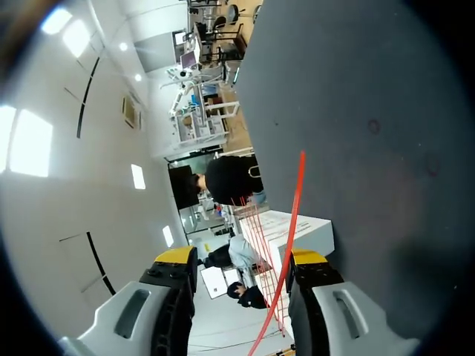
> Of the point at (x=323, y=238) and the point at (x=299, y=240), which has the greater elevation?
the point at (x=299, y=240)
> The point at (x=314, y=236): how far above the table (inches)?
1.6 in
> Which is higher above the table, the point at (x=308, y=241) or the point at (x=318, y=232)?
the point at (x=308, y=241)
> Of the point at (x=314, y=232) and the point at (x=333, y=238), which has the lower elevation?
the point at (x=333, y=238)
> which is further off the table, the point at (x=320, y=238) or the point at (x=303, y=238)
the point at (x=303, y=238)
